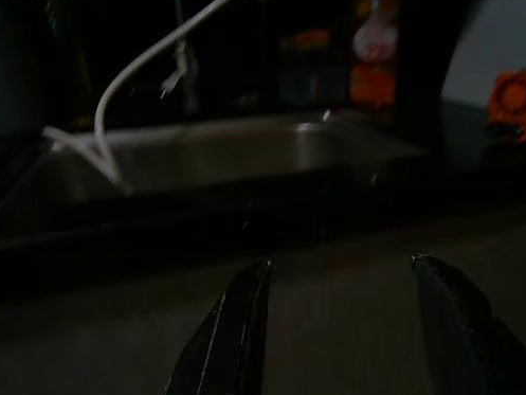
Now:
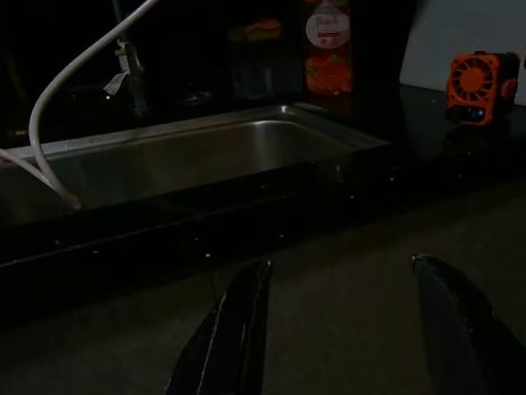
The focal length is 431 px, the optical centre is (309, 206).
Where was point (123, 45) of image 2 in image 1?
[182, 45]
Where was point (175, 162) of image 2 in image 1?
[219, 159]
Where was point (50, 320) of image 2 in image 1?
[104, 287]
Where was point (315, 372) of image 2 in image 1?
[337, 367]
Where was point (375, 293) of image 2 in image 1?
[401, 296]
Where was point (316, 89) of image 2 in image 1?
[359, 98]
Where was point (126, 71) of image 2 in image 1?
[183, 70]
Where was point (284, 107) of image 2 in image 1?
[326, 113]
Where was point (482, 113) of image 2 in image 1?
[521, 131]
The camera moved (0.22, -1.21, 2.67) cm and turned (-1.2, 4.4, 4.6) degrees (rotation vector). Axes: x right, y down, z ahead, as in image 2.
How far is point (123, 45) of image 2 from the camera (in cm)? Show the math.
Same point in image 1: (182, 45)
Lens distortion: small
Without the rotation = (182, 45) rotated by (1.2, -4.4, -4.6) degrees = (130, 43)
Parallax in x = 130 - 123 = 7 px, too small to triangulate
Depth by eye ≈ 70.4 cm
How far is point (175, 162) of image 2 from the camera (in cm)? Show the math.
Same point in image 1: (219, 159)
Lens distortion: small
Without the rotation = (219, 159) rotated by (1.2, -4.4, -4.6) degrees = (180, 158)
Parallax in x = 180 - 175 = 5 px, too small to triangulate
Depth by eye ≈ 76.9 cm
